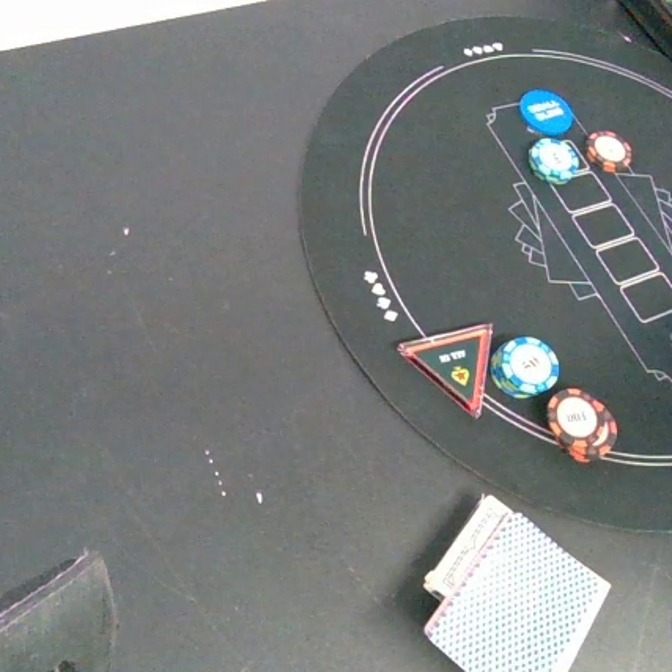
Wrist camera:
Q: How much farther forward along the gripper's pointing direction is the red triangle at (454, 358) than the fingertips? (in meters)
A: The gripper's remaining advance to be level with the red triangle at (454, 358) is 0.311 meters.
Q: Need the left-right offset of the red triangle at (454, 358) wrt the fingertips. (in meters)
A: To line the gripper up with the red triangle at (454, 358), it needs to move 0.038 meters to the right.
